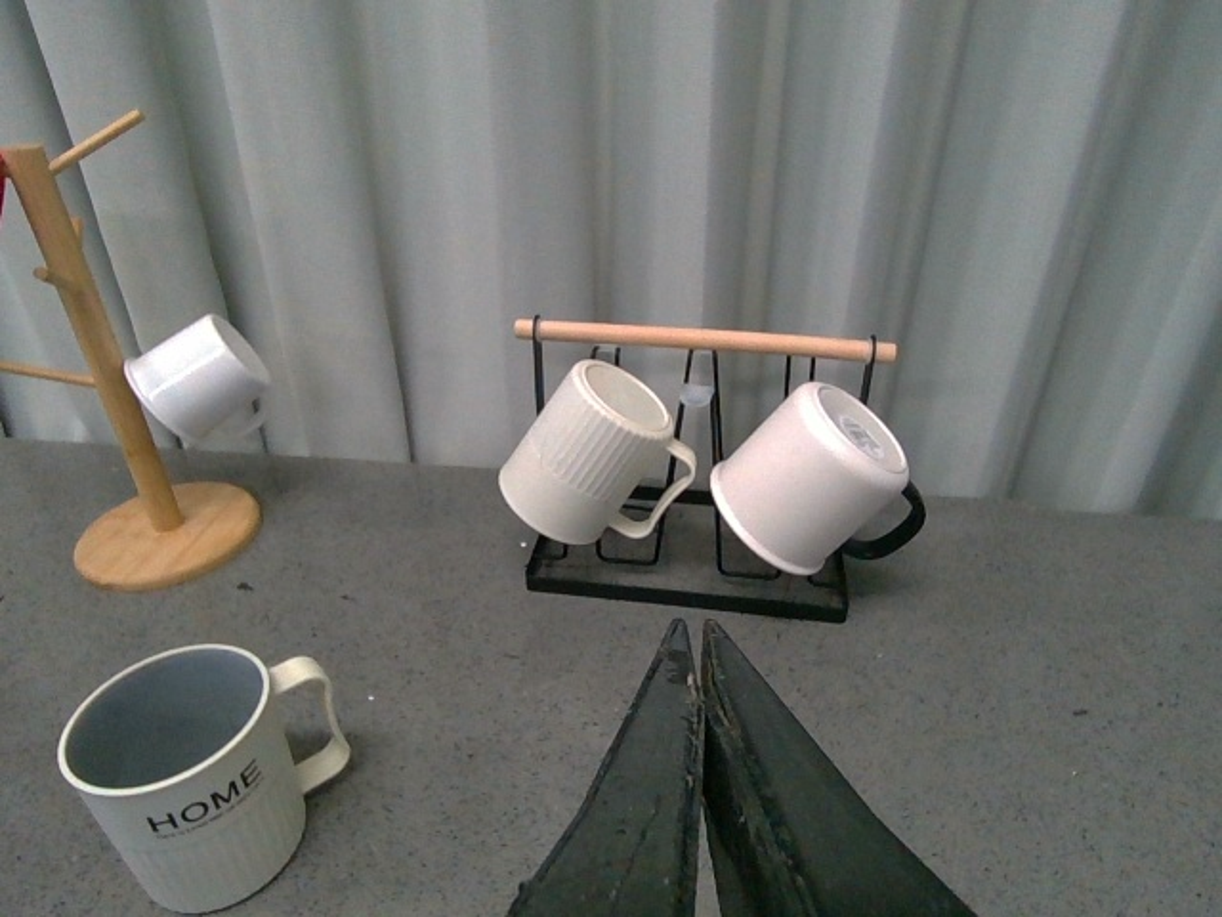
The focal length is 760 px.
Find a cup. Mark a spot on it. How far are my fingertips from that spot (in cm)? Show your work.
Where the fingertips would meet: pixel (671, 638), depth ≈ 10.0 cm
Cup: pixel (176, 755), depth ≈ 36.8 cm
Ahead = object depth - fingertip depth = 36.8 - 10.0 = 26.8 cm
Right of the fingertips ≈ -22.1 cm
Down from the fingertips ≈ 11.8 cm
Total distance = √(ahead² + right² + down²) = √(26.8² + (-22.1)² + 11.8²) = 36.7 cm
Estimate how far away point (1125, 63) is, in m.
0.500
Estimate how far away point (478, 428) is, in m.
0.677
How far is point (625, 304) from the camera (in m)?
0.628
